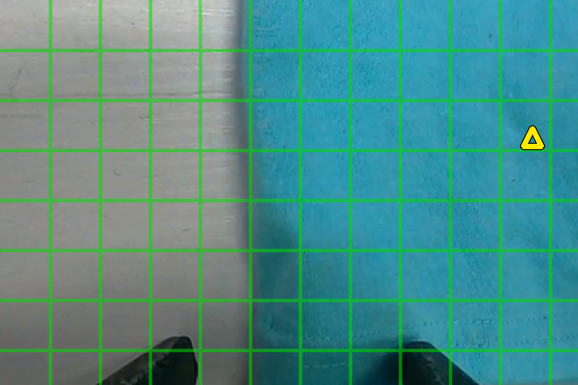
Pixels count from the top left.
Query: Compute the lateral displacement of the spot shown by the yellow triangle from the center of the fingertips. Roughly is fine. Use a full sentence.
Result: The horizontal offset in the image from the tool tip to the spot shown by the yellow triangle is 2 inches to the right.
